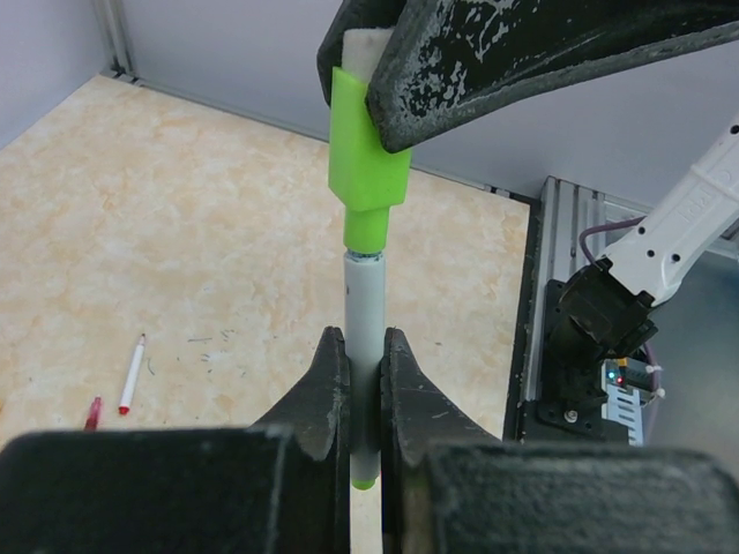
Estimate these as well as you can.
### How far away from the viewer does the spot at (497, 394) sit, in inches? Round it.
I'd estimate 21 in.

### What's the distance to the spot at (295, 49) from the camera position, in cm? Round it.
74 cm.

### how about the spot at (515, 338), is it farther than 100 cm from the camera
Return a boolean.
False

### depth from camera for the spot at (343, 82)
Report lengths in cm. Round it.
Maybe 8 cm.

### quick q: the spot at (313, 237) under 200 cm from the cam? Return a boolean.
True

